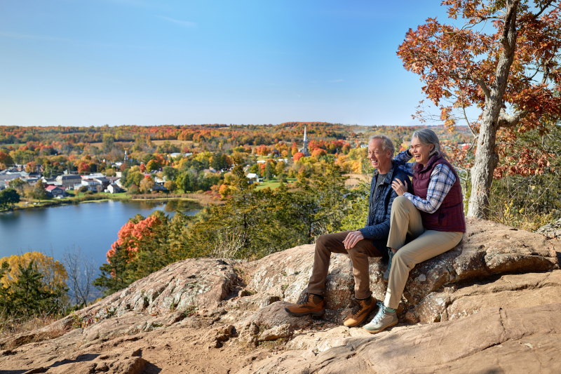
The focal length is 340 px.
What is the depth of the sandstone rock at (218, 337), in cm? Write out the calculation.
Endpoints: (208, 347), (234, 327)
True size ≈ 36.9 cm
Size in the image = sqrt((234 - 208)^2 + (347 - 327)^2) = 33 px
Depth = focal length * true size / size in the image = 340 * 36.9 / 33 = 380.2 cm
